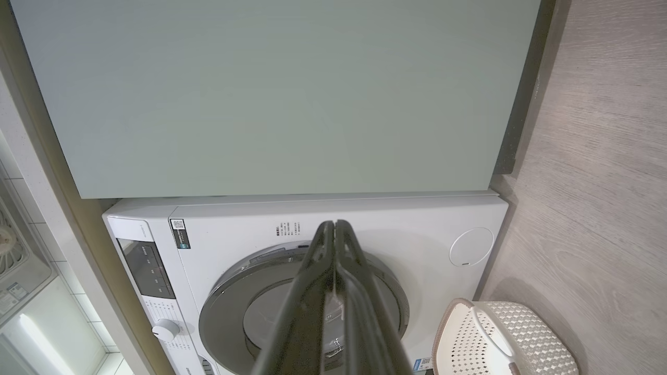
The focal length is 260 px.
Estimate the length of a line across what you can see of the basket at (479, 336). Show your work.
Real size ~ 26.3 cm
Edge pixels: (435, 336), (556, 336)
Size in pixels = 556 - 435 = 121 px
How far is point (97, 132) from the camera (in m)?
0.402
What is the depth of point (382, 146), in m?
0.484
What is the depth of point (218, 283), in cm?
52.1
